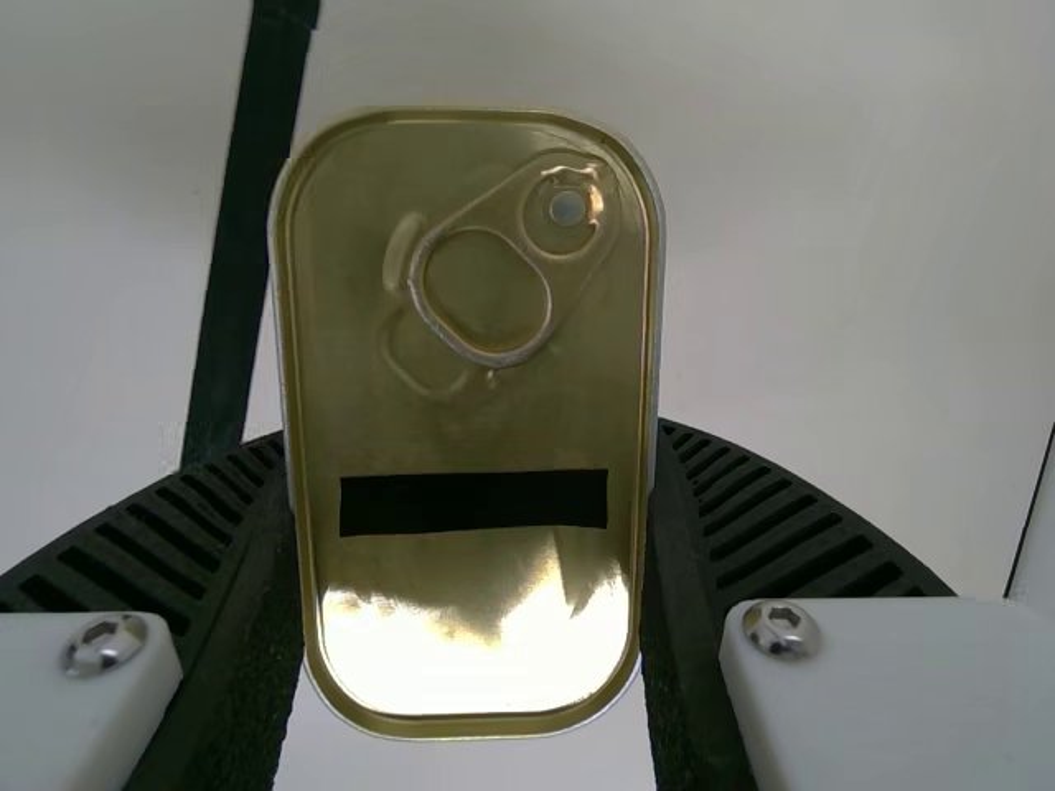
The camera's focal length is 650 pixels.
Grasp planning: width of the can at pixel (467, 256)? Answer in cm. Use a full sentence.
Side to side, the width of the can at pixel (467, 256) is about 5.5 centimetres.
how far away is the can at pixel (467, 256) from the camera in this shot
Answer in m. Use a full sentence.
The camera is separated from the can at pixel (467, 256) by 0.093 metres.
